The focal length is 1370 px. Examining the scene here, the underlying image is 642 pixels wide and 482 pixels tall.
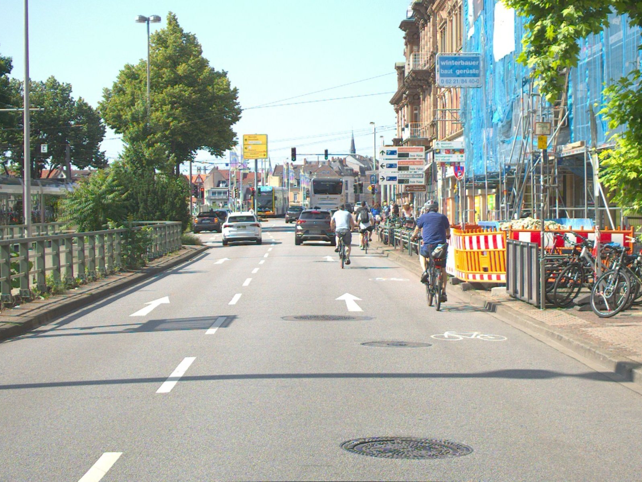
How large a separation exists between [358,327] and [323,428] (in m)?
8.64

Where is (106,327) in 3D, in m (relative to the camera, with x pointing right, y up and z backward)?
(-3.06, -1.22, -19.60)

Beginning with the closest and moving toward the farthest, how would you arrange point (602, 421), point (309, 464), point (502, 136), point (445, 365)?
point (309, 464)
point (602, 421)
point (445, 365)
point (502, 136)

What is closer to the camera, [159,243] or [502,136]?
[159,243]

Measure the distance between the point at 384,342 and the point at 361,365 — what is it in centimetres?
265

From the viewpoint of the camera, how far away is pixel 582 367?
45.7ft

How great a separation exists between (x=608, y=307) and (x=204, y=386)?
9.16 meters

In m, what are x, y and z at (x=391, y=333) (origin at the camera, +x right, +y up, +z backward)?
(0.90, -1.17, -17.56)

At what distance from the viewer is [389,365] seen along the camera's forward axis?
1387 centimetres

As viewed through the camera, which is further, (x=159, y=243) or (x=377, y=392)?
(x=159, y=243)

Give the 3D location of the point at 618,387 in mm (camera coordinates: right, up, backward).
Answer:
(2665, -1301, -12296)

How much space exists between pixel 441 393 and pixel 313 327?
6836 millimetres

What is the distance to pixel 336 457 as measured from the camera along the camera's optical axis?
8.60 meters

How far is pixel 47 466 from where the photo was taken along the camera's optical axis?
8.50 metres

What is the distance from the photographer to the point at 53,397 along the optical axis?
469 inches

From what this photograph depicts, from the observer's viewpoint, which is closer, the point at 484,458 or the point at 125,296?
the point at 484,458

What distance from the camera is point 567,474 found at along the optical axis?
8166 millimetres

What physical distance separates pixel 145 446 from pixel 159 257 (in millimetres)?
32044

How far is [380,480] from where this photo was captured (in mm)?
7917

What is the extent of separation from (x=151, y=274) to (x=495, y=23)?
16.6 m

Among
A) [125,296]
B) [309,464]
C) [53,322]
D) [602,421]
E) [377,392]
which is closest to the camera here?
[309,464]

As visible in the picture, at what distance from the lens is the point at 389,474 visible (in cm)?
809

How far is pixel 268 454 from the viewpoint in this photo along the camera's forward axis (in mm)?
8667
